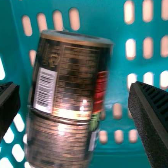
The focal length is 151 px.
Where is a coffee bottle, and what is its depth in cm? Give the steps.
Pixel: (67, 84)
Endpoints: (29, 96), (101, 108)
Size in the image = √((101 − 29)² + (108 − 96)²) = 73 px
Real size ≈ 5.4 cm
Depth = focal length × real size ÷ size in the image = 151 × 5.4 ÷ 73 = 11.2 cm
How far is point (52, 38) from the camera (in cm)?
10.1
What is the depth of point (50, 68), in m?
0.103
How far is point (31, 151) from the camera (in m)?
0.110
